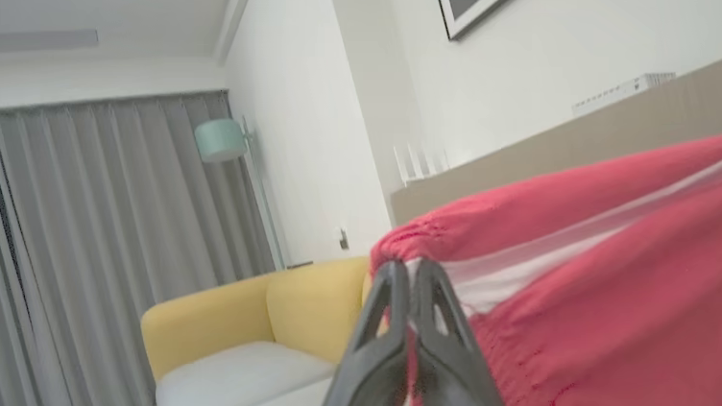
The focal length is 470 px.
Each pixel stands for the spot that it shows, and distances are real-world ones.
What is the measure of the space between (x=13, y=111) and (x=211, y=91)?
3.960ft

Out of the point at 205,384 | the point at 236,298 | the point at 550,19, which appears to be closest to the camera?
the point at 550,19

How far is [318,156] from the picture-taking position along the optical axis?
235.9 centimetres

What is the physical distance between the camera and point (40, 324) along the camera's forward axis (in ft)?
9.612

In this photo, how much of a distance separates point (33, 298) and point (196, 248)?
38.41 inches

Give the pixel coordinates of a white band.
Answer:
(496, 283)

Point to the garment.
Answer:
(659,372)

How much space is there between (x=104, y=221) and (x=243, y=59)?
1.387 metres

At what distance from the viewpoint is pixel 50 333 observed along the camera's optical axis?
2.938m

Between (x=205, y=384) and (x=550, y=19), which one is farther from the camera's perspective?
(x=205, y=384)

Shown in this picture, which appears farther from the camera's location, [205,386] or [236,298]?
[236,298]

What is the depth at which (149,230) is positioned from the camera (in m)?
3.293

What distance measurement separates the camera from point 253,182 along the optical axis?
3530 millimetres

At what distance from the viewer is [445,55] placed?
1.790 m

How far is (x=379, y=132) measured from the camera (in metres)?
1.882

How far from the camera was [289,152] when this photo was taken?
2709 millimetres

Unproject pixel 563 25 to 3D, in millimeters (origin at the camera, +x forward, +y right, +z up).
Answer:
(1317, 575, 507)

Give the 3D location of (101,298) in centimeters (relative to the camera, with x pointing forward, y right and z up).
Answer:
(309.7, -165.0, -61.1)

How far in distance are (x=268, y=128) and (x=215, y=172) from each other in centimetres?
79.5
